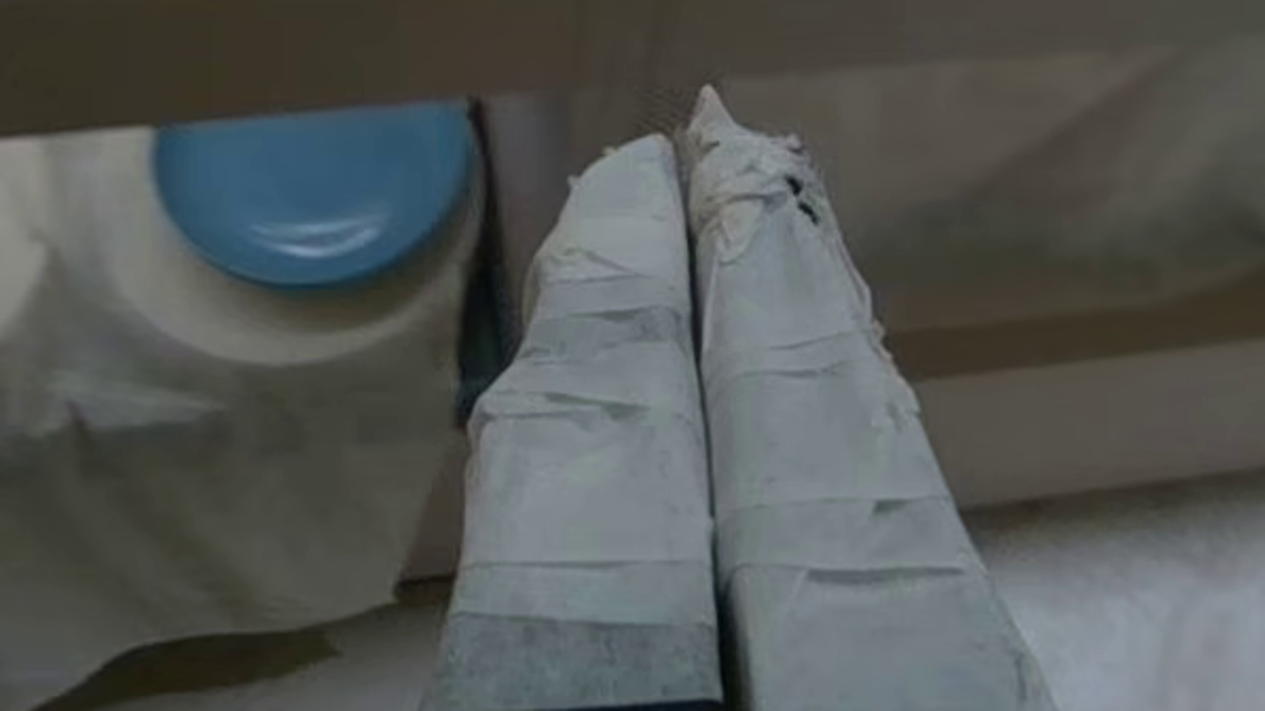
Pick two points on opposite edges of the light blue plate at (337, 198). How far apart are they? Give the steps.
True span ≈ 18.3 cm
Edges: (168, 213), (467, 187)
Span in the image = sqrt((467 - 168)^2 + (213 - 187)^2) = 300 px
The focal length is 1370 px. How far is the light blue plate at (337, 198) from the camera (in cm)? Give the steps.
Depth = focal length * true span / span in the image = 1370 * 18.3 / 300 = 83.6 cm
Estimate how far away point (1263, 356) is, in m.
1.024
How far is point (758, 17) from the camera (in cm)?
49.9
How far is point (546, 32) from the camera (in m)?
0.488
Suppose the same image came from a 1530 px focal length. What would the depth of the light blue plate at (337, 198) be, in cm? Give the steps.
Depth = focal length * true span / span in the image = 1530 * 18.3 / 300 = 93.3 cm
